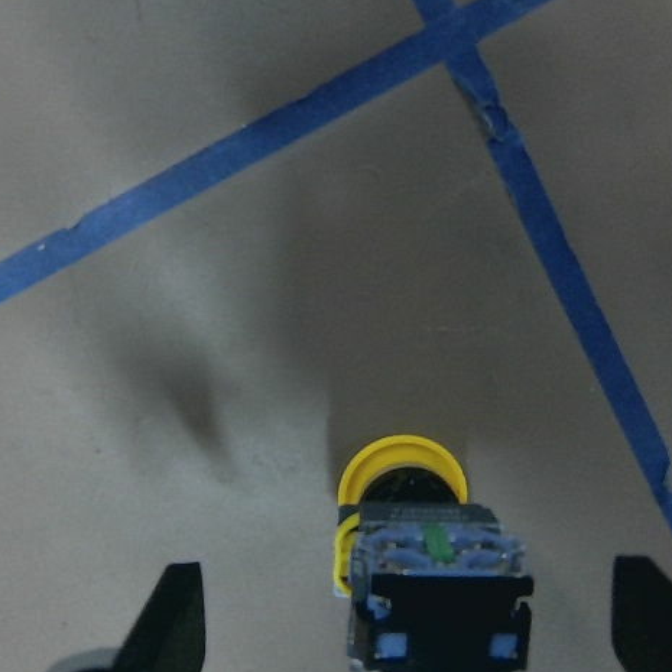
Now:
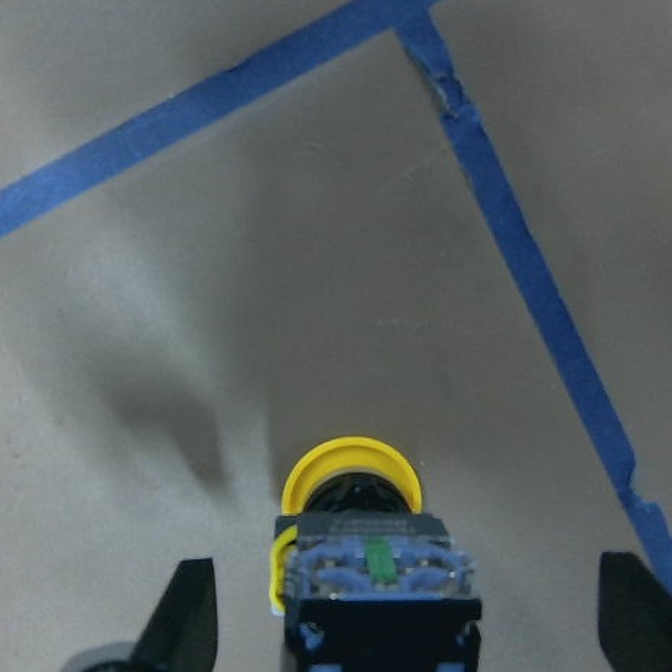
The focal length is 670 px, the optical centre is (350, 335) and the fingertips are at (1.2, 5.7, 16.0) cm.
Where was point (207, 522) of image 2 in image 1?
[268, 513]
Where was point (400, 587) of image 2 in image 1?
[459, 566]
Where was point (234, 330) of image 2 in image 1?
[297, 337]
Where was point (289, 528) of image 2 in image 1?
[352, 515]
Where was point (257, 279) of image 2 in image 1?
[318, 291]
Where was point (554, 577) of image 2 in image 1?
[592, 568]
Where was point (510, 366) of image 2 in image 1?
[551, 370]
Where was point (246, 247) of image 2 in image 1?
[309, 261]
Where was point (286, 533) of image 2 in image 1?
[350, 520]
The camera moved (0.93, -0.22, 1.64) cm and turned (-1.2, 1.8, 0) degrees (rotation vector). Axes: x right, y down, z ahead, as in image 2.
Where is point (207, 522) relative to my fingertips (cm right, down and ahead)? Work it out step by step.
In image 1: (268, 513)
Lens distortion: small
With the camera's turn undone = (268, 513) rotated by (1.2, -1.8, 0) degrees = (247, 499)
Disparity in x = 247 - 207 = 40 px
Pixels from centre = 247 - 350 = -103 px
Depth = (focal length * move right - pixels from centre * move ahead) / disparity = (670 * 0.93 - (-103) * 1.64) / 40 = (623.1 - (-168.92)) / 40 = 792.02 / 40 = 19.8 cm
Right of the camera = (x - centre x) * depth / focal length = (207 - 350) * 19.8 / 670 = -4.2 cm
Down from the camera = (y - centre y) * depth / focal length = (522 - 335) * 19.8 / 670 = 5.5 cm
From the fingertips = (right, down, depth) - fingertips = (-4.2, 5.5, 19.8) - (1.2, 5.7, 16.0) = (-5.4, -0.2, 3.8) cm
Would the fingertips close on that exact spot? no
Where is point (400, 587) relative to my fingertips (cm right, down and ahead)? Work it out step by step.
In image 1: (459, 566)
Lens distortion: small
With the camera's turn undone = (459, 566) rotated by (1.2, -1.8, 0) degrees = (437, 549)
Disparity in y = 549 - 587 = -38 px
Pixels from centre = 549 - 335 = 214 px
Depth = (focal length * move down - pixels from centre * move ahead) / disparity = (670 * (-0.22) - 214 * 1.64) / (-38) = (-147.4 - 350.96) / (-38) = -498.36 / (-38) = 13.1 cm
Right of the camera = (x - centre x) * depth / focal length = (400 - 350) * 13.1 / 670 = 1.0 cm
Down from the camera = (y - centre y) * depth / focal length = (587 - 335) * 13.1 / 670 = 4.9 cm
From the fingertips = (right, down, depth) - fingertips = (1.0, 4.9, 13.1) - (1.2, 5.7, 16.0) = (-0.2, -0.8, -2.9) cm
Would the fingertips close on that exact spot? maybe
